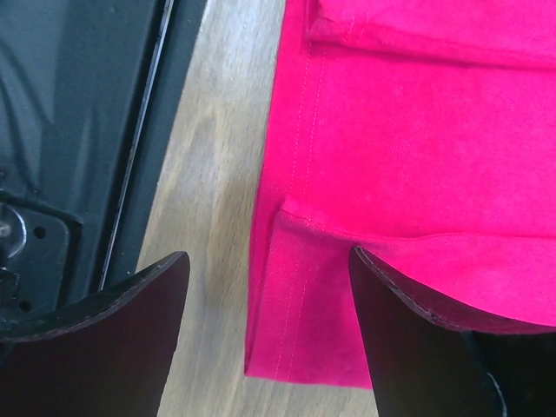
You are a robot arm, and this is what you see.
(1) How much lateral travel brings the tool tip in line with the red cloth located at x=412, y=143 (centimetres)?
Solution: 6.8 cm to the right
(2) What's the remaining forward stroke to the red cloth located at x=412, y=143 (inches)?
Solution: About 1.8 in
